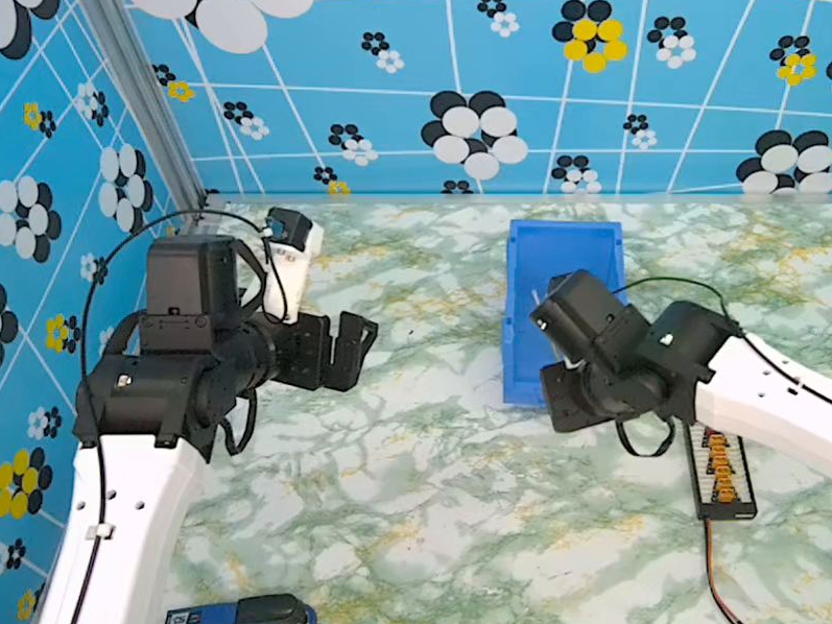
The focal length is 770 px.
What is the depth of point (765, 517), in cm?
89.6
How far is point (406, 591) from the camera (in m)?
0.85
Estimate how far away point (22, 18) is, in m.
0.85
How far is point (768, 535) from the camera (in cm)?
89.0
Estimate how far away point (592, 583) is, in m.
0.85
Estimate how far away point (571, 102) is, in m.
1.13
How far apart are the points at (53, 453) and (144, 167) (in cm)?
42.5
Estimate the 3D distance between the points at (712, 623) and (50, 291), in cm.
84.2
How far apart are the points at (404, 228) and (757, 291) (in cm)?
53.6
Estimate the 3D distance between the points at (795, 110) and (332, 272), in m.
0.72
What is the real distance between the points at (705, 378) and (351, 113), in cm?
77.1
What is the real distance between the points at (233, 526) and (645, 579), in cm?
47.7
